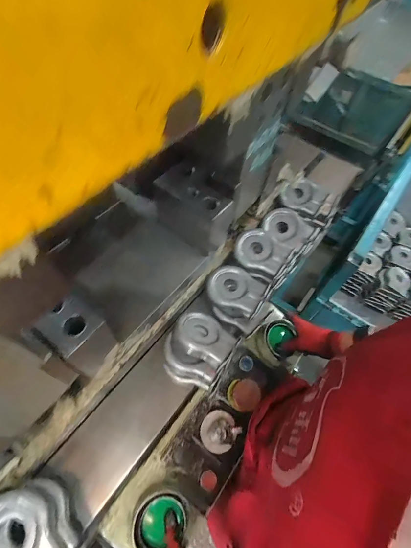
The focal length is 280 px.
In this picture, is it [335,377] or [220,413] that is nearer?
[335,377]

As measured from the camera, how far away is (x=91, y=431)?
1.569 feet

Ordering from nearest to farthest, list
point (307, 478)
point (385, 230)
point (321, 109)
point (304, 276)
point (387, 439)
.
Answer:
point (387, 439)
point (307, 478)
point (385, 230)
point (321, 109)
point (304, 276)

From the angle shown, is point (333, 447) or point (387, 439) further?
point (333, 447)

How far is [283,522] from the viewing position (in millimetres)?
209

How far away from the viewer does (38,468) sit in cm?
42.8

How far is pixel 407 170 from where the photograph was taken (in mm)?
928

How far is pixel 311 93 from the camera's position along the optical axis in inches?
54.93

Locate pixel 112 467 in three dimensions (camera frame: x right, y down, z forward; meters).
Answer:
(-0.151, 0.314, 0.462)

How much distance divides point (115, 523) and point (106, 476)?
2.62 inches

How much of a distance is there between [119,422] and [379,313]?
0.96 m

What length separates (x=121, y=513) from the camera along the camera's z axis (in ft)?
1.47

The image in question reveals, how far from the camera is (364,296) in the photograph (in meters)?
1.05

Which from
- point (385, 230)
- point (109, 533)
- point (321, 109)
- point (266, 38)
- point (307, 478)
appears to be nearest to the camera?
point (307, 478)

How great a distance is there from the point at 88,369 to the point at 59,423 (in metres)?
0.09

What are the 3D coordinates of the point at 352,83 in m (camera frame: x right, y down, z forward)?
(0.621, -0.803, 1.202)

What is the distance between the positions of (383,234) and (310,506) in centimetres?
110.9

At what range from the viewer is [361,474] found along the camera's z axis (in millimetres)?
193

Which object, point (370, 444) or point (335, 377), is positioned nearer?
point (370, 444)

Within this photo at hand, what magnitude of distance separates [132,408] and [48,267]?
28.2cm

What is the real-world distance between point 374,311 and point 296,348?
26.14 inches

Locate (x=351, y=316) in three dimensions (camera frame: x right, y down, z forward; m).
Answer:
(0.437, 0.129, 0.854)

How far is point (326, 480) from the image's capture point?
0.674 ft
